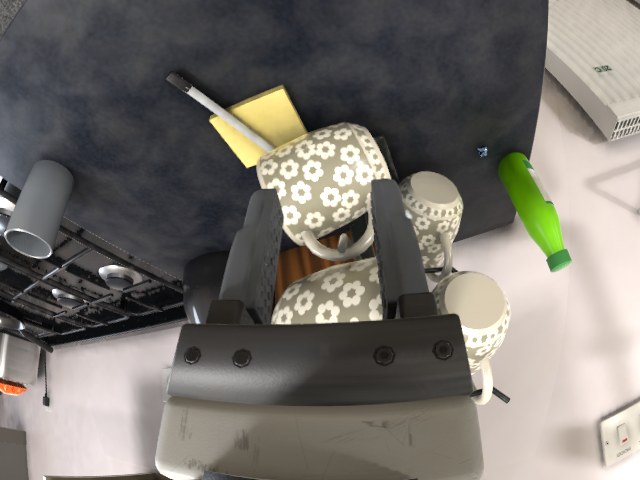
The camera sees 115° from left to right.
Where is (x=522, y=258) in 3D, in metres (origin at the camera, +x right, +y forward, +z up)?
(0.360, 0.487, -0.033)

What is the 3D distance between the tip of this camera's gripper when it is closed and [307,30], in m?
0.159

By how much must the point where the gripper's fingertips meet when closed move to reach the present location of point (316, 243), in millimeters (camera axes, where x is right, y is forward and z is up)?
(-5, 111, -20)

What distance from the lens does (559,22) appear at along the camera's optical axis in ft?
1.818

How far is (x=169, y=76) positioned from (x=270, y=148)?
0.117 meters

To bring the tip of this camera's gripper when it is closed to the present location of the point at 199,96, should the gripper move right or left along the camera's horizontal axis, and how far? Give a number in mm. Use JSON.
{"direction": "left", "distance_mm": 99}

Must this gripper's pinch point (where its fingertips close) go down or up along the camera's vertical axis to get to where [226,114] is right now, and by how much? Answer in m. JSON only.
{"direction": "up", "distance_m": 0.089}

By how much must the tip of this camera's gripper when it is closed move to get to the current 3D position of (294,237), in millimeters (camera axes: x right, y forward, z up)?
(-22, 121, -15)

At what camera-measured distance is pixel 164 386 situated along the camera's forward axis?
2.135 feet

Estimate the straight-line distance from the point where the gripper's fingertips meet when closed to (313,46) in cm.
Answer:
16.0

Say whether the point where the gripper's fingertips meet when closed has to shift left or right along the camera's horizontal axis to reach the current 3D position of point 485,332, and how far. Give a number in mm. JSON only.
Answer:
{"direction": "right", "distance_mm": 126}

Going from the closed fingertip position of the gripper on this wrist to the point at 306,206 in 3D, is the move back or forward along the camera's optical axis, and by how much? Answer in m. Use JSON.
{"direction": "forward", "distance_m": 0.105}

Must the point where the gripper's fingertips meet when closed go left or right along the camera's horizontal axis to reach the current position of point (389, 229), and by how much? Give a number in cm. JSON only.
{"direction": "right", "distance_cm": 2.0}

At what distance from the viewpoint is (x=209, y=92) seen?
238mm

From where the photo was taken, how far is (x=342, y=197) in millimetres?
234

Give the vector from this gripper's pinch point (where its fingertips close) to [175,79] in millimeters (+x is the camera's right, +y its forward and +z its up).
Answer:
(-114, 77, 107)

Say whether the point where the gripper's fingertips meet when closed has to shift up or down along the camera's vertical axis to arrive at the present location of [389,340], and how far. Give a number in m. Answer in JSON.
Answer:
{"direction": "down", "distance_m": 0.039}

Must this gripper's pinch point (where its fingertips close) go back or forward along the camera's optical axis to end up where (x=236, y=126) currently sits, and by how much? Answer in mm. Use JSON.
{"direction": "forward", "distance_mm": 130}
